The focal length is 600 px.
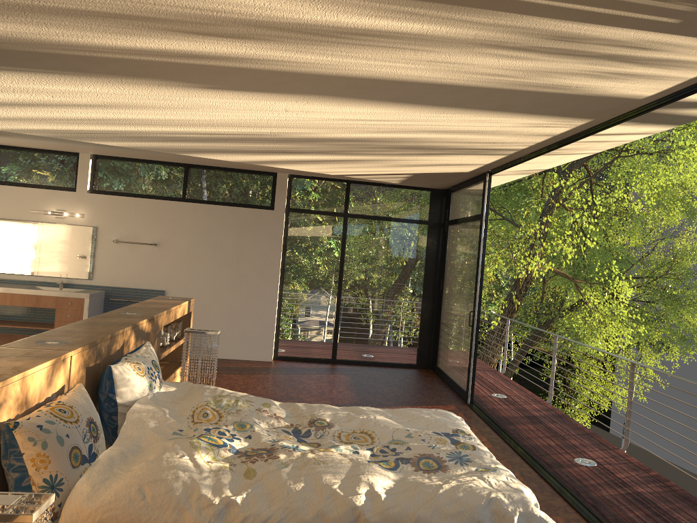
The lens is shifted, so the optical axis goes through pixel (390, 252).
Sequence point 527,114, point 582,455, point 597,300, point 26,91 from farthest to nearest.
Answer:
point 597,300 → point 582,455 → point 527,114 → point 26,91

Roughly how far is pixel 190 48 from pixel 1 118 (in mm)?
1333

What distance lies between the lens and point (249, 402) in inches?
127

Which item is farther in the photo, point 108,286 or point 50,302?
point 108,286

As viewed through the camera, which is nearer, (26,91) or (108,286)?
(26,91)

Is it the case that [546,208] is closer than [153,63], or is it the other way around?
[153,63]

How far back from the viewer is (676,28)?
2.10m

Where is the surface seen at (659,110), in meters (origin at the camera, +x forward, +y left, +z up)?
(3.64, -1.63, 0.86)

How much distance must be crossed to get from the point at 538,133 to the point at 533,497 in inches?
96.3

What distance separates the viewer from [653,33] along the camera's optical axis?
2.13m

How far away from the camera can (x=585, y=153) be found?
5.58m

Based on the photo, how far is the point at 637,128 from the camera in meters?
4.29

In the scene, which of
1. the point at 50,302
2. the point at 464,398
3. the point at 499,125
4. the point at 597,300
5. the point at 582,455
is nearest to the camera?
the point at 499,125

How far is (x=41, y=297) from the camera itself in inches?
275

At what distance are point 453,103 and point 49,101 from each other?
182 centimetres

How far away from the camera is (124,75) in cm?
220

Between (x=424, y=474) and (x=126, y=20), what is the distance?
207 cm

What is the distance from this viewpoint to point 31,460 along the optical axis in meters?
2.06

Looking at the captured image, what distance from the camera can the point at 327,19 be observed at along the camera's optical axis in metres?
1.79

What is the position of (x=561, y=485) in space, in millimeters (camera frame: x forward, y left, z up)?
(4219, -1200, -1631)

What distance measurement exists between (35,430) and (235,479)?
723mm

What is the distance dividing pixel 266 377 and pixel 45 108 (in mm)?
4790

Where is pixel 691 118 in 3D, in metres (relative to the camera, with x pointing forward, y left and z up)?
(4.09, -2.05, 0.91)
